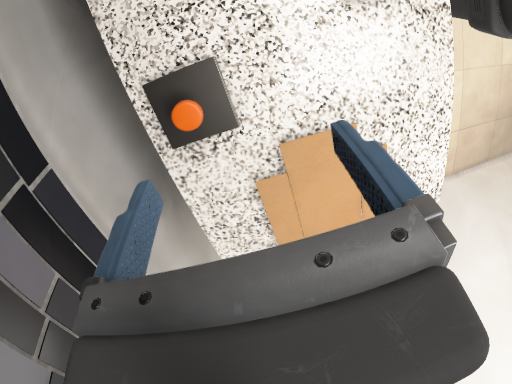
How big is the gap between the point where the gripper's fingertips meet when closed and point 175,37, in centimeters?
28.5

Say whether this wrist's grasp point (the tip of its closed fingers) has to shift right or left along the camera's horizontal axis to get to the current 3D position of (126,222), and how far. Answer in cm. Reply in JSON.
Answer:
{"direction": "left", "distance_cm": 5.6}

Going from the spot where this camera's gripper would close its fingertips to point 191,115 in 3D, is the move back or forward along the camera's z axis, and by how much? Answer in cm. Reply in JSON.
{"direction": "forward", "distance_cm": 18.7}

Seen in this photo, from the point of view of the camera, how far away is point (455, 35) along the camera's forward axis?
1058 mm

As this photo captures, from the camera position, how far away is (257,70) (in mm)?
365

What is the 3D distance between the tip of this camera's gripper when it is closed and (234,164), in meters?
0.310

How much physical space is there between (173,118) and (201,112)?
40 millimetres

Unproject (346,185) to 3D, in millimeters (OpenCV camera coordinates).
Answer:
(179, -13, 503)

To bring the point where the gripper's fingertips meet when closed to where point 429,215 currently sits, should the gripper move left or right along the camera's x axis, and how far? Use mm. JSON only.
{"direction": "right", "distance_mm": 65}

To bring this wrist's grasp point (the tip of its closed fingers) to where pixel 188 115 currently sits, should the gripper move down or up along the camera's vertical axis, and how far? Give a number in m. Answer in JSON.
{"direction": "up", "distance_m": 0.087}

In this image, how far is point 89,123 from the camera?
0.637 metres

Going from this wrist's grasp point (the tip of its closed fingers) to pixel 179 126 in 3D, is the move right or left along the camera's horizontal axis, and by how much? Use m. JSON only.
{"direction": "left", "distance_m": 0.096}

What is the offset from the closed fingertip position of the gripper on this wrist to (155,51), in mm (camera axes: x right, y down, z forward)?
(-137, -188, 177)

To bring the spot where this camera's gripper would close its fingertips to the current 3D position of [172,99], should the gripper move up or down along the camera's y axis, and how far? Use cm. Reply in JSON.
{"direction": "up", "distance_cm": 12.3}

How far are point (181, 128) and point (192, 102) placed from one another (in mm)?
40

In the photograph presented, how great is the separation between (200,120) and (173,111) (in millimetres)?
39

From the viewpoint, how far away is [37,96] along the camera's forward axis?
17.26 inches

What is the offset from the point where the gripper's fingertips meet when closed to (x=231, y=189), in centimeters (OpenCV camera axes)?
(-3.7, 1.2, 33.9)

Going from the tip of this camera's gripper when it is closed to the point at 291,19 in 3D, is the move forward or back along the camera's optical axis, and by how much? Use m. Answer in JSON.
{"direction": "forward", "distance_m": 0.167}

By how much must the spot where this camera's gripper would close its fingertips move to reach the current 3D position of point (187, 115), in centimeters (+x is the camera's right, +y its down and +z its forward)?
(-8.3, -8.7, 18.6)
